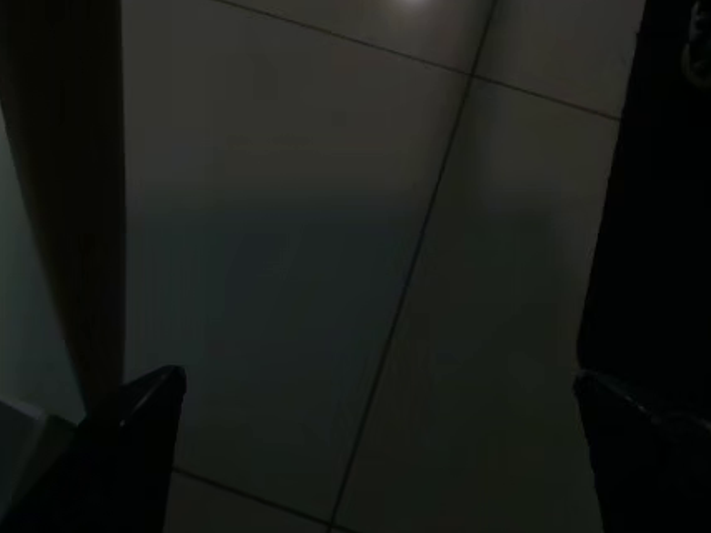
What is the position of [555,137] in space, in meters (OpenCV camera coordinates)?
(0.252, -0.162, 0.873)

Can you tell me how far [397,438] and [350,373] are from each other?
0.09 metres

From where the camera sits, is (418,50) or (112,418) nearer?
(112,418)

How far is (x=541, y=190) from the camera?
0.85 metres

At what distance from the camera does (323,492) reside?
69.1 centimetres

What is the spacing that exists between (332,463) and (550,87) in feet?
1.81

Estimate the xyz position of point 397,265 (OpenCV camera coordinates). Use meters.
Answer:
(0.049, 0.000, 0.803)

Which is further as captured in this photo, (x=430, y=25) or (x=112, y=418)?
(x=430, y=25)

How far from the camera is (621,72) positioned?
0.91 metres

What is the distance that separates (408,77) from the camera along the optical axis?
2.934ft

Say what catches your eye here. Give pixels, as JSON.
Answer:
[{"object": "floor tiles", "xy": [347, 214]}]

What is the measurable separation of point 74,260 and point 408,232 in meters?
0.52

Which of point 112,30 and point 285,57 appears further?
point 285,57

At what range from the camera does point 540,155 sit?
2.832 feet

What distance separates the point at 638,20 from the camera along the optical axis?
93.2 centimetres

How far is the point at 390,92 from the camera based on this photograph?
0.89 metres

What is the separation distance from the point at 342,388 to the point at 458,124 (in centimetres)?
37.2

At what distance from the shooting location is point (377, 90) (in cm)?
88.5
